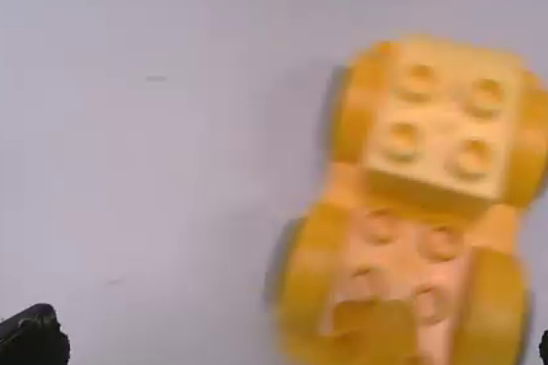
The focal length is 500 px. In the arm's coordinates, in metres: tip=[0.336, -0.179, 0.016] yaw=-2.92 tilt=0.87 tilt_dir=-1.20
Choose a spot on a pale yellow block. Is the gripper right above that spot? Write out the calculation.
Pale yellow block: pixel (446, 117)
Where the gripper would land: (320, 340)
Gap right in the image ≈ 0.034 m
Gap up in the image ≈ 0.050 m
Image right, in the arm's axes = (cos(yaw), sin(yaw)) = (cos(-2.92), sin(-2.92)) = (-0.976, -0.220)
Image up, in the arm's axes = (-sin(yaw), cos(yaw)) = (0.220, -0.976)
Move = gap right × image right + gap up × image up = 0.034 × (-0.976, -0.220) + 0.050 × (0.220, -0.976) = (-0.022, -0.056) m
Goal = tip + move = (0.336, -0.179) + (-0.022, -0.056) = (0.314, -0.235) m
Distance to move = √((-0.022)² + (-0.056)²) = 0.060 m
Lined up (within 0.02 m)? 0.060 ≥ 0.02, so no
